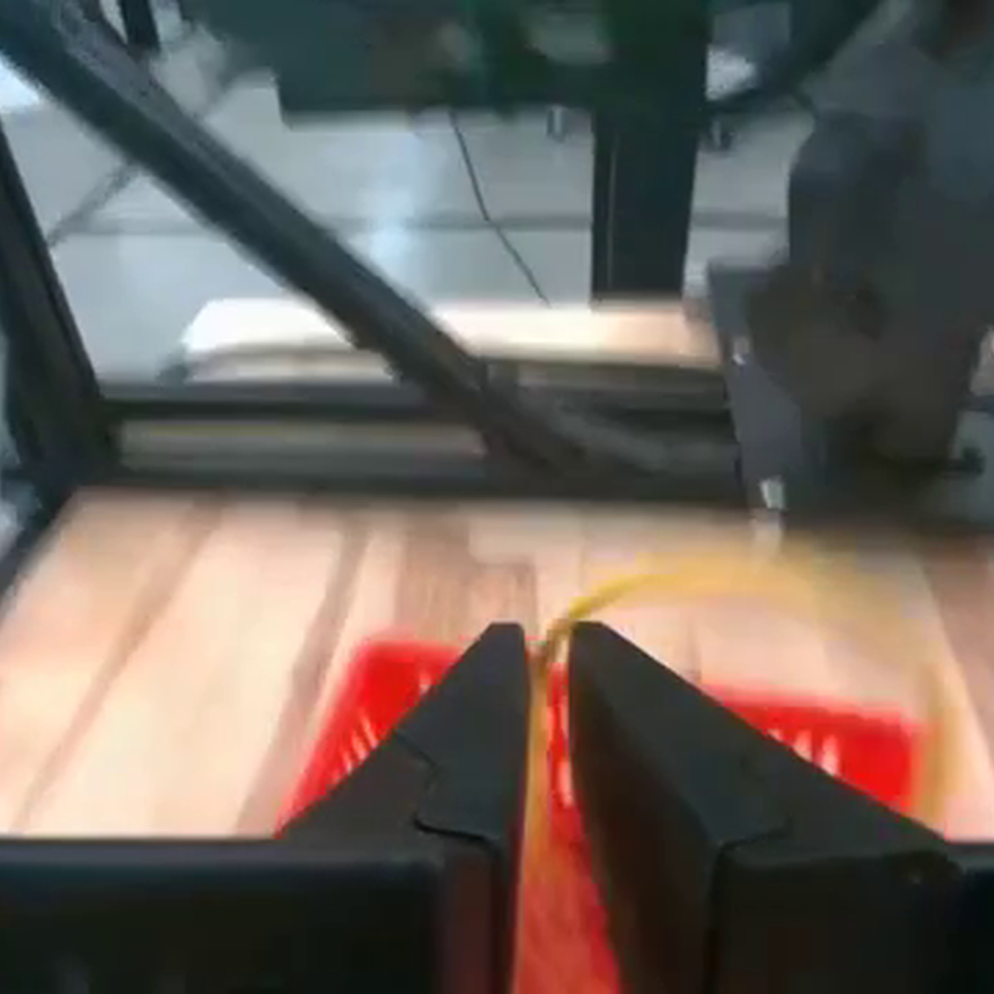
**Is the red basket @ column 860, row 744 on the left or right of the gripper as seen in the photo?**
right

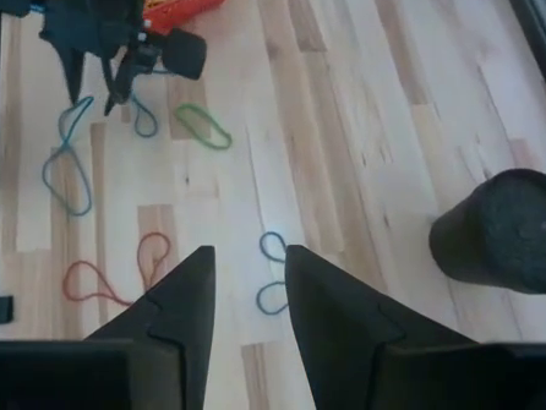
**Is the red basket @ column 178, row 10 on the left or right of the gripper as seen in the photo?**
left

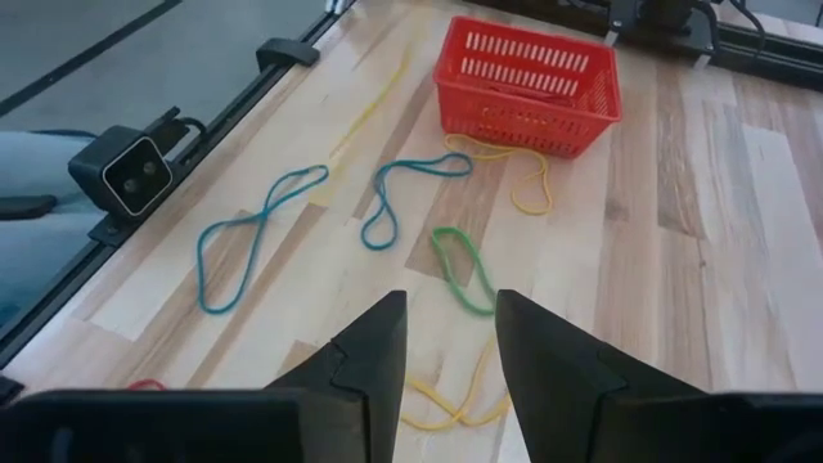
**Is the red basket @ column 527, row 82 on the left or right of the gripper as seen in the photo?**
right

